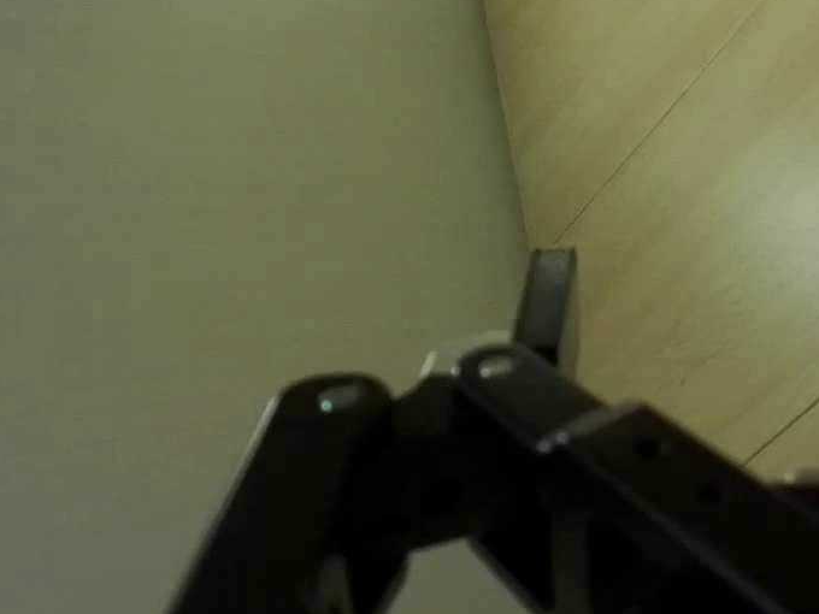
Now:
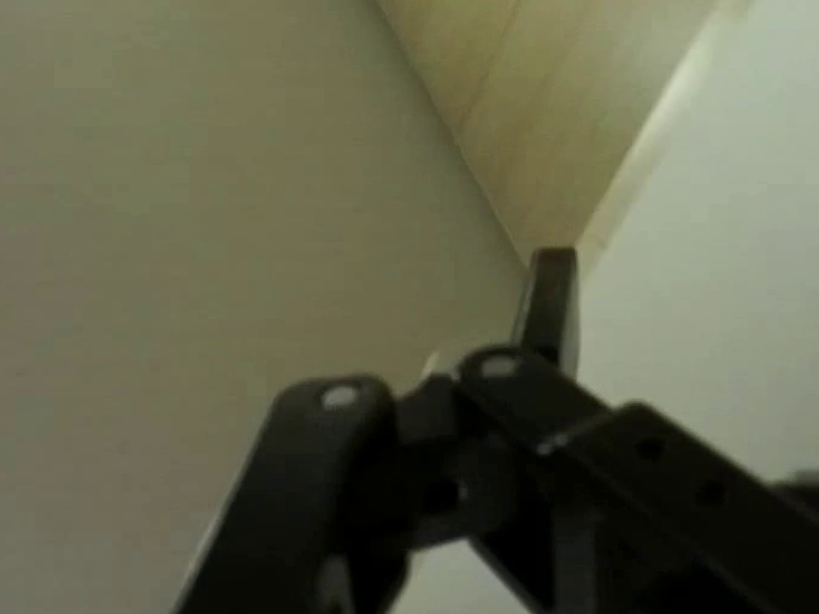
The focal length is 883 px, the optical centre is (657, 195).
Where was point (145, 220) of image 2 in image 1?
[191, 296]
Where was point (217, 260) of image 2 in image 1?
[249, 357]
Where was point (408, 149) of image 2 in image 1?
[487, 265]
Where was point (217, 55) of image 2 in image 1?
[326, 125]
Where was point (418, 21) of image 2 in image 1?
[535, 128]
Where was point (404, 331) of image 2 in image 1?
hidden
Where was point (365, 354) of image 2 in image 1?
hidden
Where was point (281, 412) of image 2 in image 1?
on the gripper
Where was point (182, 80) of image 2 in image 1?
[283, 144]
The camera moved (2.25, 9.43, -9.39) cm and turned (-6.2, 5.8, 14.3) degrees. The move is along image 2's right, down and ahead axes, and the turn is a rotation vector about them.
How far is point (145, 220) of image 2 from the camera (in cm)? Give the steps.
Match in image 1: (191, 296)
Lens distortion: small
Without the rotation = (191, 296) rotated by (6.2, -5.8, -14.3) degrees = (109, 332)
Parallax in y = 332 - 220 = 112 px
Pixels from centre = 332 - 195 = 137 px
Depth = (focal length * move down - pixels from centre * move ahead) / parallax = (883 * 9.43 - 137 * (-9.39)) / 112 = (8326.69 - (-1286.43)) / 112 = 9613.12 / 112 = 85.8 cm
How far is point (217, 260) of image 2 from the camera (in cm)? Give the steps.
Match in image 1: (249, 357)
Lens distortion: small
Without the rotation = (249, 357) rotated by (6.2, -5.8, -14.3) degrees = (189, 376)
Parallax in y = 376 - 260 = 116 px
Pixels from centre = 376 - 195 = 181 px
Depth = (focal length * move down - pixels from centre * move ahead) / parallax = (883 * 9.43 - 181 * (-9.39)) / 116 = (8326.69 - (-1699.59)) / 116 = 10026.28 / 116 = 86.4 cm
